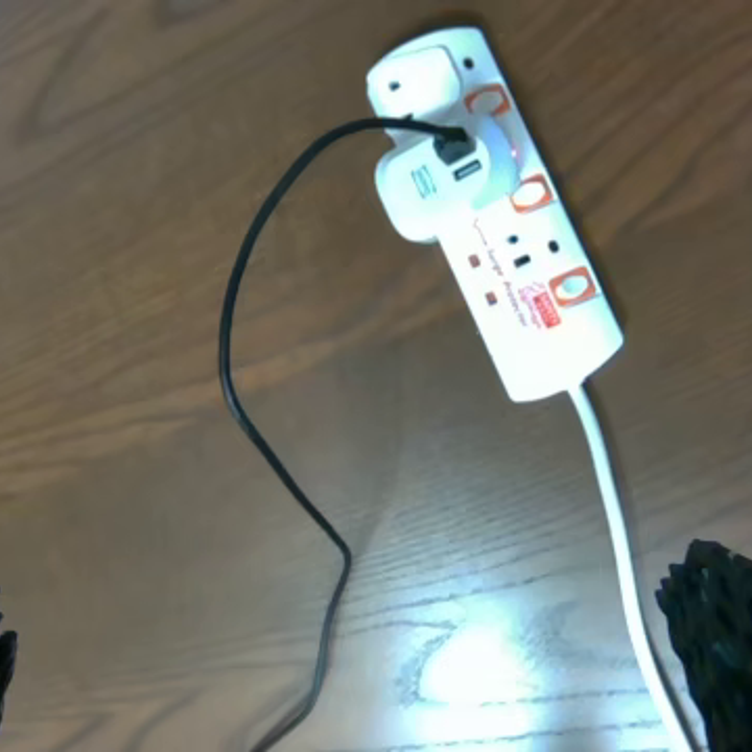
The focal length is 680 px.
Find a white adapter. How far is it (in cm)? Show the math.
Location: (475, 201)
Opposite edges: (399, 49), (563, 392)
Size in pixels = √((563 − 399)² + (392 − 49)²) = 380 px
Physical size ≈ 20.5 cm
Distance from the camera = focal length × physical size ÷ size in pixels = 680 × 20.5 ÷ 380 = 36.7 cm
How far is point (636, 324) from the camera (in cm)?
36.8
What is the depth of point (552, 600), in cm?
39.3
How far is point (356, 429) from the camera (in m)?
0.426
